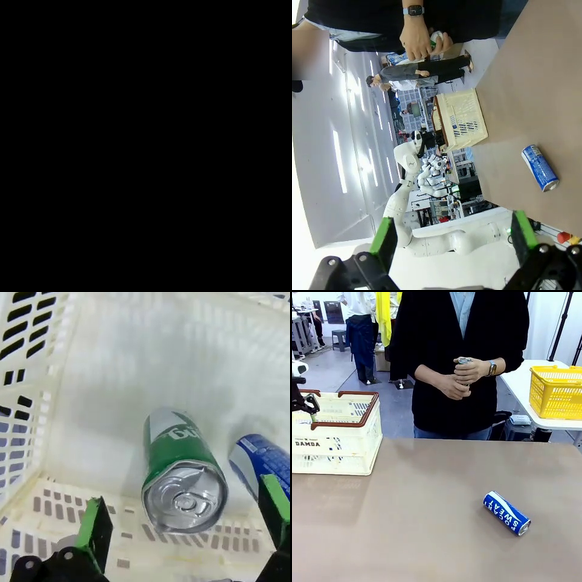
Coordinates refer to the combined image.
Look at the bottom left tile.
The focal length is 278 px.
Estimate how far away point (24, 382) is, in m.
0.187
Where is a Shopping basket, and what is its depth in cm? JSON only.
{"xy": [159, 327], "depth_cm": 25.6}
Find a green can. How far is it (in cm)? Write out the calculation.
Pixel: (182, 470)
Endpoints: (147, 470), (223, 473)
Size in pixels = √((223 − 147)² + (473 − 470)²) = 76 px
Real size ≈ 4.5 cm
Depth = focal length × real size ÷ size in pixels = 278 × 4.5 ÷ 76 = 16.5 cm
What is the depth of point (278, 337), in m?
0.269
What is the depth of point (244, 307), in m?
0.258
